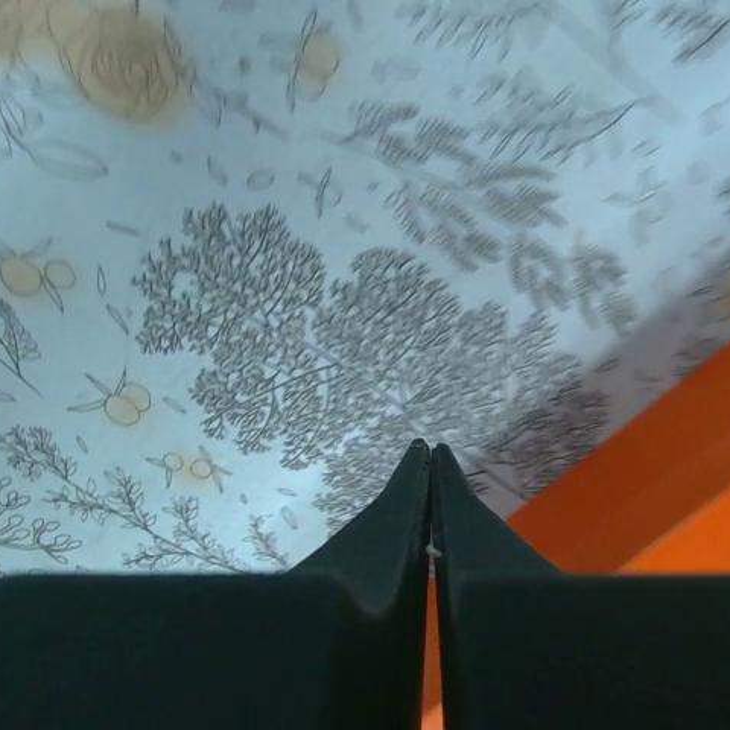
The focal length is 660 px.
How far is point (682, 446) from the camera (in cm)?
18.5
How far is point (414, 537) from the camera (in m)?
0.091
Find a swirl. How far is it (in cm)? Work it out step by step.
Pixel: (119, 52)
Edges: (69, 73), (180, 54)
Span in the image = sqrt((180 - 69)^2 + (73 - 54)^2) = 113 px
Physical span ≈ 3.0 cm
Depth = focal length * physical span / span in the image = 660 * 3.0 / 113 = 17.5 cm
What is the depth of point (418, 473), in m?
0.122
